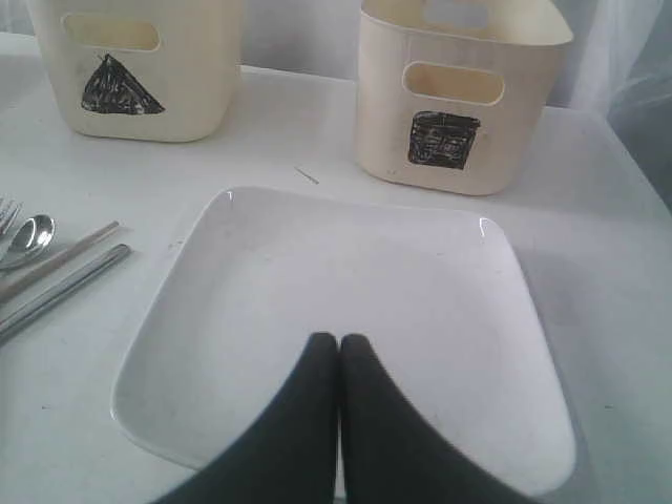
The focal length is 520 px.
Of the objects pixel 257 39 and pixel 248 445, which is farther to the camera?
pixel 257 39

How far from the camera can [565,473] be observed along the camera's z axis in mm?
261

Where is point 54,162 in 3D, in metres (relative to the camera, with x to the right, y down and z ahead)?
(-0.272, -0.065, 0.505)

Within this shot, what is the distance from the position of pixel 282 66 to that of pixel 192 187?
0.36 metres

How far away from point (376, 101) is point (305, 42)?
0.34 metres

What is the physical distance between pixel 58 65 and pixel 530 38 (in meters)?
0.46

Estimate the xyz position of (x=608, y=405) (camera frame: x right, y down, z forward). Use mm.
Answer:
(167, 108, 319)

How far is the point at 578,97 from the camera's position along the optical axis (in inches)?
29.20

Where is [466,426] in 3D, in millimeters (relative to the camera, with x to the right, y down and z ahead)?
(75, 113, 298)

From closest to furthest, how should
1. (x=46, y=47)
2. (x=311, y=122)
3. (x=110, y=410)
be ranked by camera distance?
(x=110, y=410), (x=46, y=47), (x=311, y=122)

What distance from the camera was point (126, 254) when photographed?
15.70 inches

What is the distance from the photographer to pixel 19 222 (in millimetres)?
422

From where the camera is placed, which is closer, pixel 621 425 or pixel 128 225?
pixel 621 425

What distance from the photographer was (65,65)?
0.49 m

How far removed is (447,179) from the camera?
494 mm

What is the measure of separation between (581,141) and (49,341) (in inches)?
23.57

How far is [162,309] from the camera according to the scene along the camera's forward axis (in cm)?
34.6

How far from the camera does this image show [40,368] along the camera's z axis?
311 mm

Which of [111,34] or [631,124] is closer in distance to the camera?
[111,34]

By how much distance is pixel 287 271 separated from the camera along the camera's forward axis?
0.40 meters

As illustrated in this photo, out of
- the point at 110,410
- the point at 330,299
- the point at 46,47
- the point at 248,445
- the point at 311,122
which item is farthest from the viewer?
the point at 311,122

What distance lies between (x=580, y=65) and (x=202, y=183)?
549 millimetres

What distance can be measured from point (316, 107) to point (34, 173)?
0.33 metres
